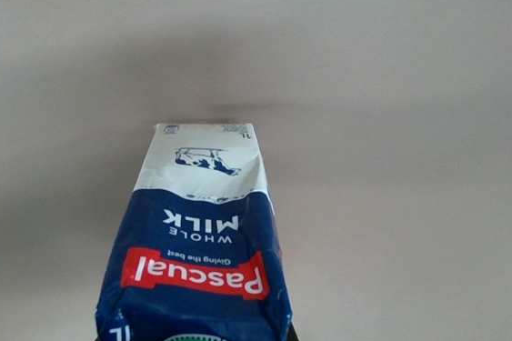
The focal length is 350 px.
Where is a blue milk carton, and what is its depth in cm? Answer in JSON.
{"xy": [194, 315], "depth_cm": 11.0}
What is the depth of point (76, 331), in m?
0.467
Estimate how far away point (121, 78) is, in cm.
30.3
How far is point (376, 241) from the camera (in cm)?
38.2
